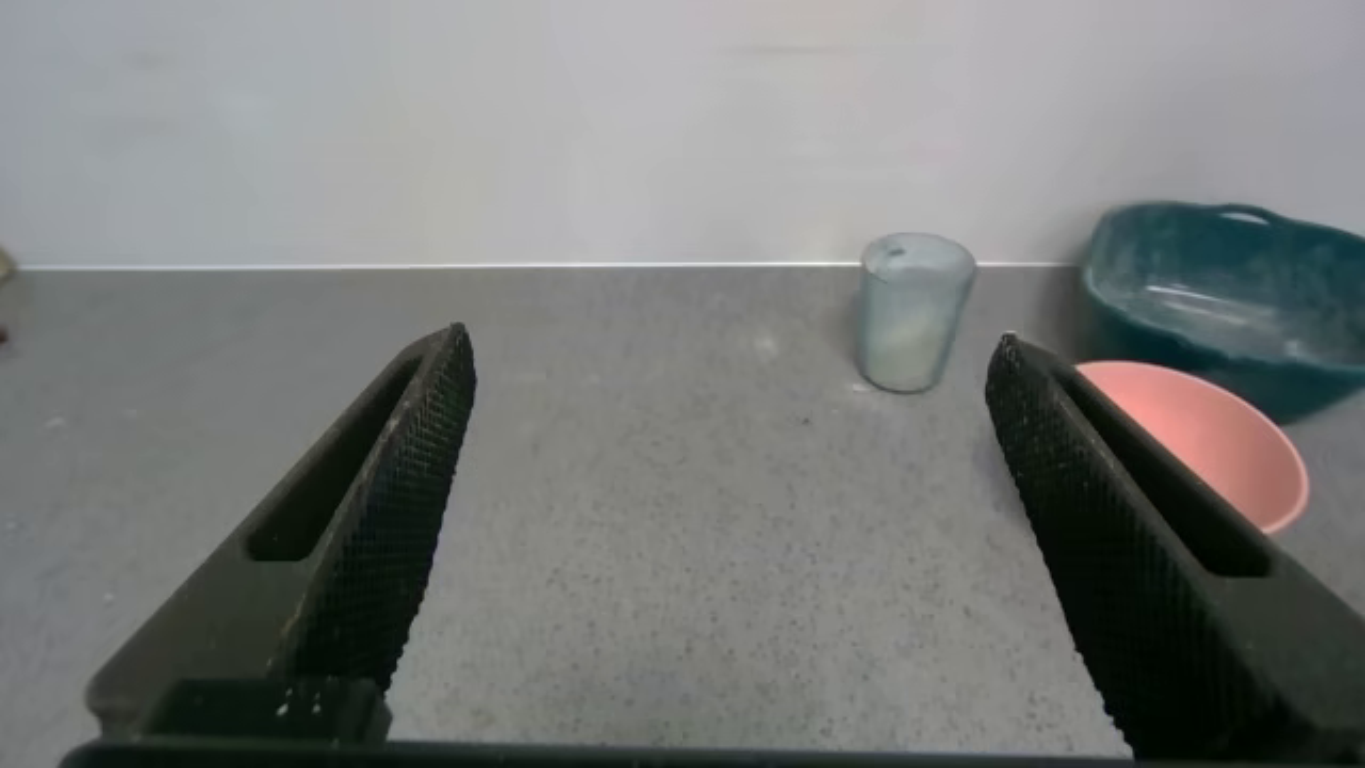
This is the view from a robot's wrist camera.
For a 100 mm opening, is the cup narrow enough?
yes
The pink bowl seen at (x=1208, y=436) and the cup seen at (x=918, y=314): distance? Answer in mm. No need to be exact. Use a full sentence.
The distance from the pink bowl to the cup is 199 mm.
Let me know the length of the cup. Answer in mm. No need to be exact. Use a full sentence.
The true length of the cup, not its pixel size, is 132 mm.
